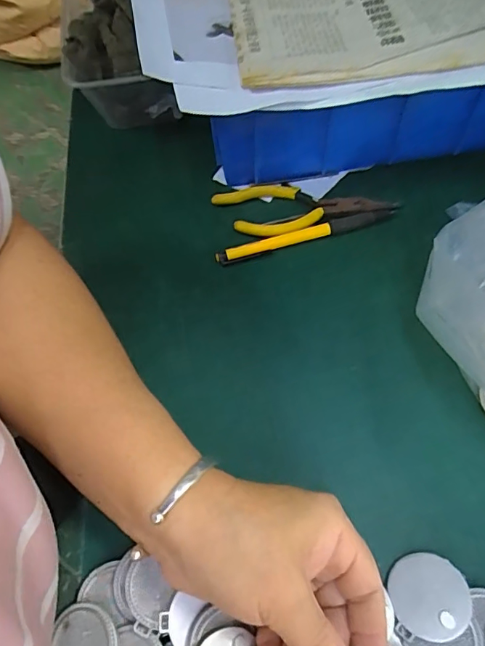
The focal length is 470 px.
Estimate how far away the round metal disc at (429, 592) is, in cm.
25.0
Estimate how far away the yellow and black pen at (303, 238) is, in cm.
36.1
